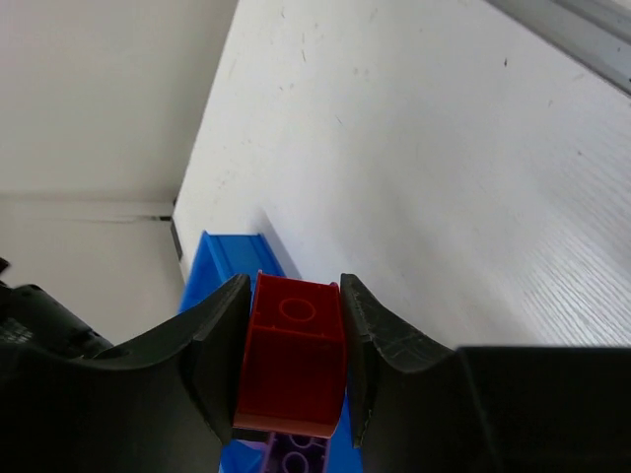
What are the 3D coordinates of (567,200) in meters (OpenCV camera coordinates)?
(0.161, -0.025, 0.238)

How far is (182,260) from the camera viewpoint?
84.6cm

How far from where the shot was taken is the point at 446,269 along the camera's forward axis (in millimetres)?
310

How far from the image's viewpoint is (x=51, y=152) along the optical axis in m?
0.764

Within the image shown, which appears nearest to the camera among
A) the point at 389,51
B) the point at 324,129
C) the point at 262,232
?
the point at 389,51

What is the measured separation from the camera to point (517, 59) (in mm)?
261

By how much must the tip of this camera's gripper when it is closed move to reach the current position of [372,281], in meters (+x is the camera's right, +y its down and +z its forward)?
(0.068, 0.023, 0.229)

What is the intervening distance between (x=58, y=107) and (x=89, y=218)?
0.250 meters

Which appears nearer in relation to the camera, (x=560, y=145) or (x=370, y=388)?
(x=370, y=388)

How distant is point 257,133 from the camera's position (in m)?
0.560

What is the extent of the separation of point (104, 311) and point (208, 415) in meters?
0.753

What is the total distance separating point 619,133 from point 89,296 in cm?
81.9

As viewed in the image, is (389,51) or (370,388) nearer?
(370,388)

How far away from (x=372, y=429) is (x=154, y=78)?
2.679 ft

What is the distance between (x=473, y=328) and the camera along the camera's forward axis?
29.2 centimetres

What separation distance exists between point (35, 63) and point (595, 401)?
83.5 centimetres

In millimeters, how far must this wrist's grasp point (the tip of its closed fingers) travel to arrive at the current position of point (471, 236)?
193

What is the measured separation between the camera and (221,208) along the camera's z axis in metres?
0.671

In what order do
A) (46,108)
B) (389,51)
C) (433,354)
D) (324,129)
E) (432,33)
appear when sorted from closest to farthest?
(433,354)
(432,33)
(389,51)
(324,129)
(46,108)

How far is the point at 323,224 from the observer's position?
0.438 m

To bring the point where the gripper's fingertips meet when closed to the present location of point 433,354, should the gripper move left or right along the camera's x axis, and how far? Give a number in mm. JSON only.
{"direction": "right", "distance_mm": 29}

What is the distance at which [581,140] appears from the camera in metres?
0.231

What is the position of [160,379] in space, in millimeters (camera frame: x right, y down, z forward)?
(-24, 23, 62)

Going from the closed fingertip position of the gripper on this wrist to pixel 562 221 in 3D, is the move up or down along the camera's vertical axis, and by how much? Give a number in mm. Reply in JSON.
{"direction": "up", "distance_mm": 29}

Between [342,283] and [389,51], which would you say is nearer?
[342,283]

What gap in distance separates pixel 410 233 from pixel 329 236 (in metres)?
0.112

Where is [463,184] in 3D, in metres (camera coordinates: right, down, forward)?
(0.119, -0.043, 0.295)
